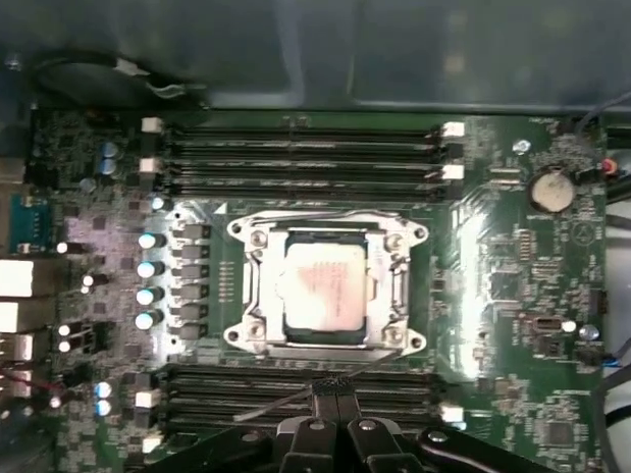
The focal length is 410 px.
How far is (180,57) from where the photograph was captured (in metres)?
0.165

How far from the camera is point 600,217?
0.682 ft

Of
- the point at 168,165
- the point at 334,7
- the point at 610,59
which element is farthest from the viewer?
the point at 168,165

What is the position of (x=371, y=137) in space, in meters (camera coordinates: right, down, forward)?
(0.029, -0.051, 0.208)

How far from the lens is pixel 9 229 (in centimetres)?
20.0

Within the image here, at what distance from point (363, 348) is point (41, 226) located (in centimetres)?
18.0

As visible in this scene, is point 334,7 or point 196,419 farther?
point 196,419

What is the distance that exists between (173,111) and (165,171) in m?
0.036

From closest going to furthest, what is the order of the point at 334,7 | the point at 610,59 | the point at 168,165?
1. the point at 334,7
2. the point at 610,59
3. the point at 168,165

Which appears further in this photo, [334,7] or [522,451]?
[522,451]

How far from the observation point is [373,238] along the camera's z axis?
0.203m

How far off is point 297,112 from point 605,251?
0.571ft

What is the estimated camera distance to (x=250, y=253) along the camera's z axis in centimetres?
20.6

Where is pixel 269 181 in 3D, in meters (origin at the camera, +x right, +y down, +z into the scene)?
(-0.024, -0.028, 0.211)

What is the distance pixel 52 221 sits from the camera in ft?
0.700

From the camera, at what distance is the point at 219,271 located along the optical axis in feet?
0.690

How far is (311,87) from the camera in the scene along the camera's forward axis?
0.617 ft

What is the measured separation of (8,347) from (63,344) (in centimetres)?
2.6

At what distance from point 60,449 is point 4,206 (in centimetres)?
13.0

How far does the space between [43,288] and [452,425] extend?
20.9 centimetres

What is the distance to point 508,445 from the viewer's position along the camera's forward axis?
206 millimetres

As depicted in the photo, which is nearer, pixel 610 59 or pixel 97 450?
pixel 610 59

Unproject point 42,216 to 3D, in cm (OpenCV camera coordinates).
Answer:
(-14.5, -1.1, 21.0)
